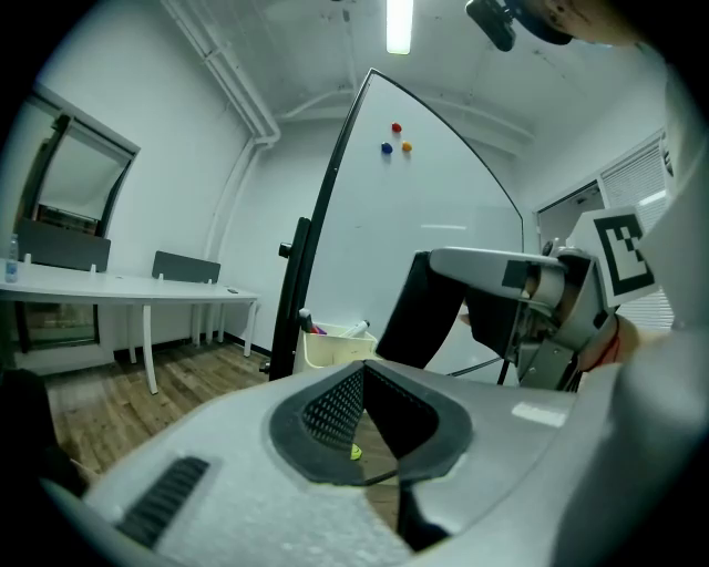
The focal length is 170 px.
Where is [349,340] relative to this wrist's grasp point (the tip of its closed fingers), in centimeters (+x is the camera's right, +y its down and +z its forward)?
(-2.2, 3.9, 13.9)

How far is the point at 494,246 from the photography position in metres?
0.563

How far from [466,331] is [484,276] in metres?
0.498

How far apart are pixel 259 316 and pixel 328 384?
2118mm

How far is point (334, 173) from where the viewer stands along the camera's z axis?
0.915 feet

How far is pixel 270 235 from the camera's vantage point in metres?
1.816

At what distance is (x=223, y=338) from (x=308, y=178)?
2359 mm

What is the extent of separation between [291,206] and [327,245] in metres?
1.893

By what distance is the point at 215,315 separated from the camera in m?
1.706

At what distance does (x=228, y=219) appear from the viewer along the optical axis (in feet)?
5.737

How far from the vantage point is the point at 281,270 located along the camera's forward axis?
1806 mm

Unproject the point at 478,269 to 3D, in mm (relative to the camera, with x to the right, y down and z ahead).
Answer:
(86, -8, 106)

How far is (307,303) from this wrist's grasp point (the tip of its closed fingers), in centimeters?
18.8

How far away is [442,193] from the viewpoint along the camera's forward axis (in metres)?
0.407

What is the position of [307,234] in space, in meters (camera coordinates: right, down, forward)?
(-0.084, -0.077, 0.263)

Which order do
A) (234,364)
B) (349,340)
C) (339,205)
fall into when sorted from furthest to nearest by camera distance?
(234,364) → (339,205) → (349,340)

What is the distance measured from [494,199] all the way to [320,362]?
0.885m

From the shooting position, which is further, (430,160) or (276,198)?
(276,198)

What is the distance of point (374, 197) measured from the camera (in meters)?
0.317

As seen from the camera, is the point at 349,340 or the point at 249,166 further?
the point at 249,166

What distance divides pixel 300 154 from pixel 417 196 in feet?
7.438

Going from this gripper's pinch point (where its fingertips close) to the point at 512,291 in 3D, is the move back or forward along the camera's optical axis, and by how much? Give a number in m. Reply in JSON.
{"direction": "back", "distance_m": 0.022}

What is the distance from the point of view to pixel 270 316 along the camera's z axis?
70.89 inches

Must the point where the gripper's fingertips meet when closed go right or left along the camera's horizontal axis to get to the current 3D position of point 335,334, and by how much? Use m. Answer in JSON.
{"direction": "left", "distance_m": 0.050}

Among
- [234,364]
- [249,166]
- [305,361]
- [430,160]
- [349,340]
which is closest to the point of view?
[305,361]

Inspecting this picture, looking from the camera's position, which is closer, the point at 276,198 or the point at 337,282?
the point at 337,282

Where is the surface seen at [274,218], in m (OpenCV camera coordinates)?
(-1.014, -0.748, 1.819)
